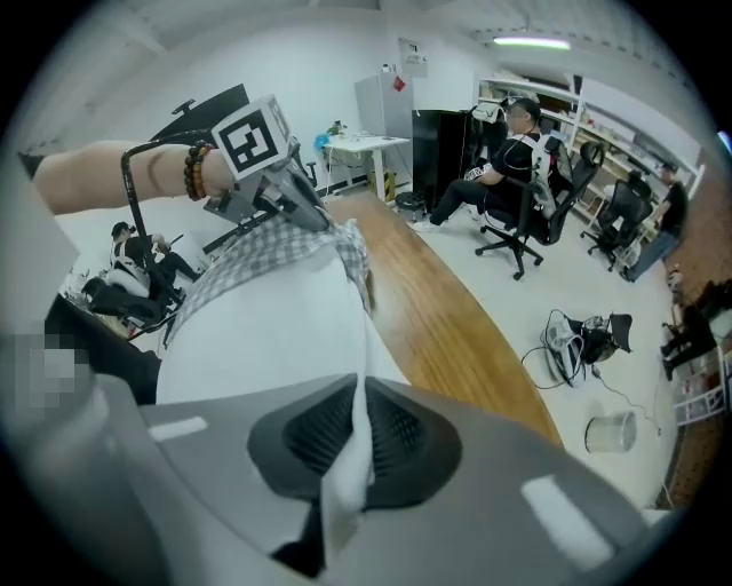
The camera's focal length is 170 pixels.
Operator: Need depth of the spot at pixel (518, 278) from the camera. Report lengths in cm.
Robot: 108.5 centimetres
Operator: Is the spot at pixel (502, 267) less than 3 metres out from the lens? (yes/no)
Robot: Yes
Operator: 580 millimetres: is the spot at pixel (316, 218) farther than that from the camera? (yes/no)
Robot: No
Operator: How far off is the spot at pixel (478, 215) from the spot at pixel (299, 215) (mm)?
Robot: 1973 millimetres
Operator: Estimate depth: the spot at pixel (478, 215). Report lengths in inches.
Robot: 61.5 inches
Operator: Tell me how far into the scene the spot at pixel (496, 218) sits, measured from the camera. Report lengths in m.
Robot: 1.035 metres
